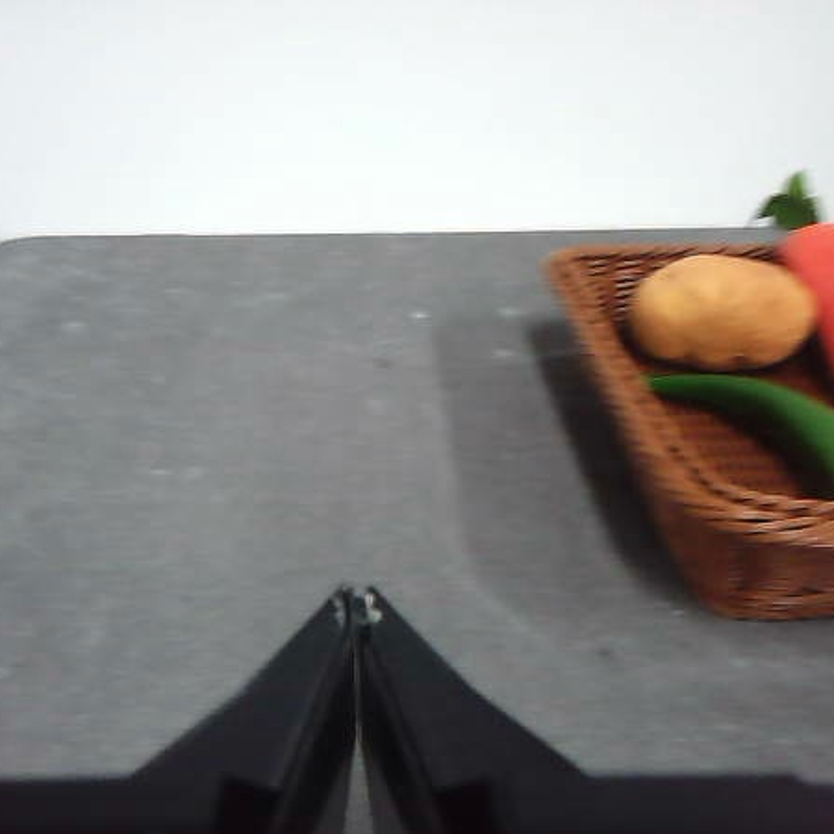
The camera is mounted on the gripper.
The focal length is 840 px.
Input: How far should I advance the hand so its fingertips are level with the yellow-orange fruit at pixel [723, 308] (cm)?
Output: 32.6 cm more.
Input: The gripper must shift which way to line up with the yellow-orange fruit at pixel [723, 308], left or right?
Output: Hmm, right.
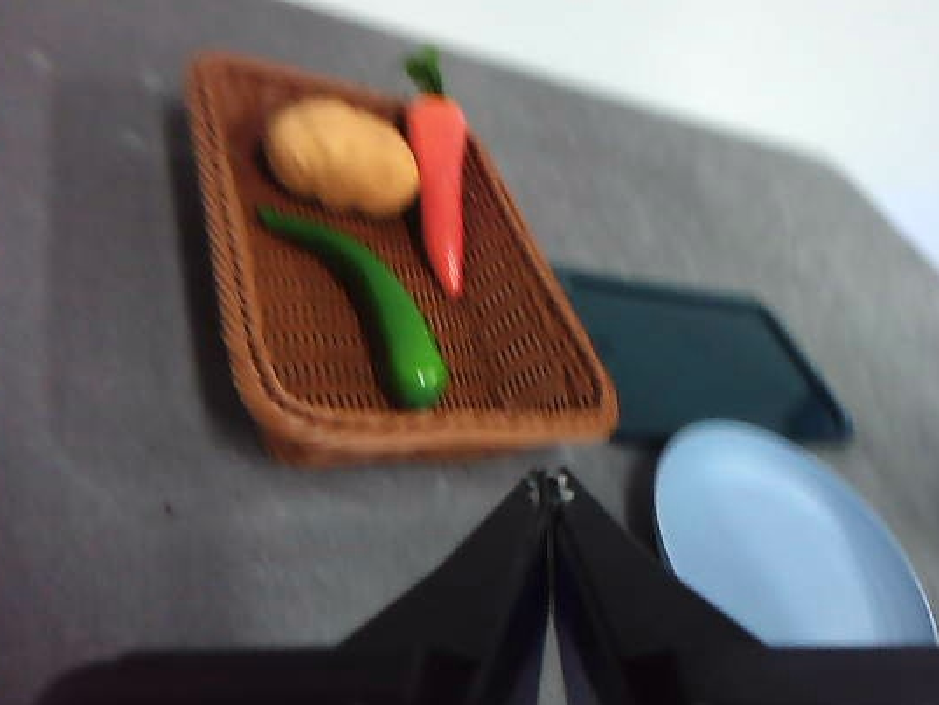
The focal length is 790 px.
Input: How far should I advance the hand so its fingertips are level with the pepper at pixel [366, 300] (cm)?
Output: 29.4 cm more.
Input: The gripper must shift which way to line up with the yellow-orange fruit at pixel [341, 156], left or right?
Output: Hmm, left.
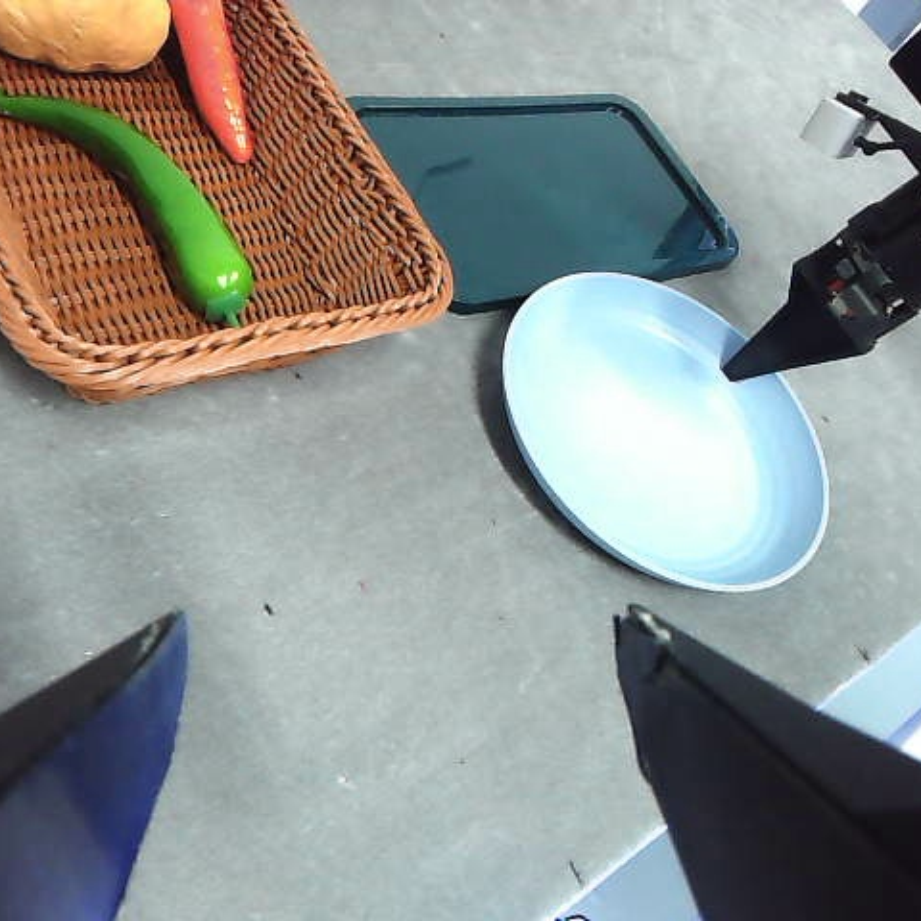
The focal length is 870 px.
Input: How far should I advance the hand so its fingertips are level with the wicker basket at pixel [258, 327] (cm)?
Output: 21.8 cm more.
Input: The gripper must shift which way to line up with the red-orange carrot at pixel [217, 79], left or right?
Output: Hmm, left.
